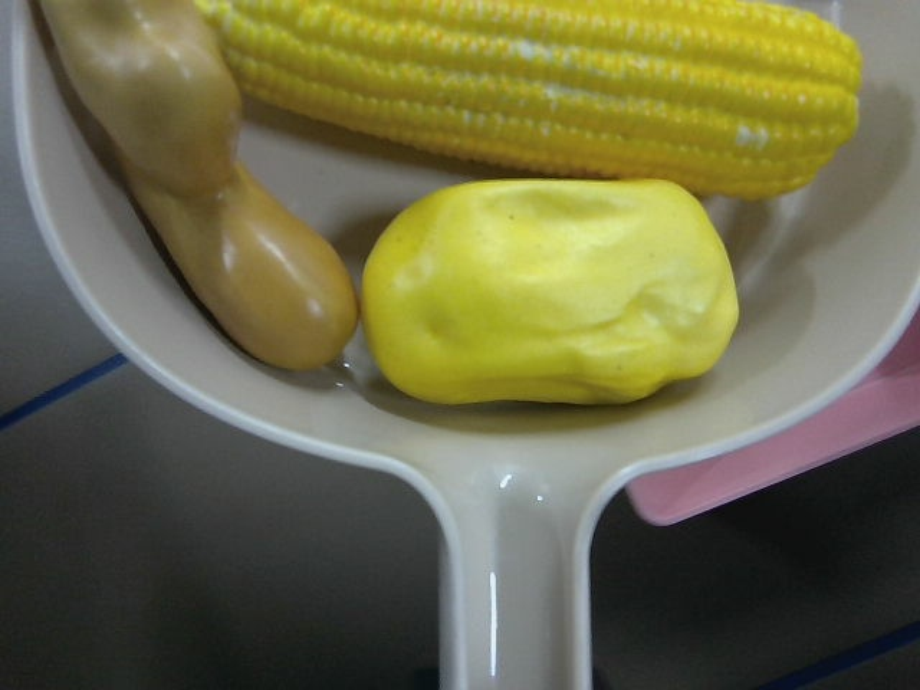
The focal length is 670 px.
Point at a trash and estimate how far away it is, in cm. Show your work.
Pixel: (546, 288)
Edge pixels: (361, 292), (736, 292)
Size in pixels = 736 - 361 = 375 px
Real size: about 9.3 cm
Depth = focal length * real size / size in pixels = 670 * 9.3 / 375 = 16.6 cm
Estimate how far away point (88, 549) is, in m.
0.521
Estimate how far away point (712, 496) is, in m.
0.357
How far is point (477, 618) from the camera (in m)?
0.130
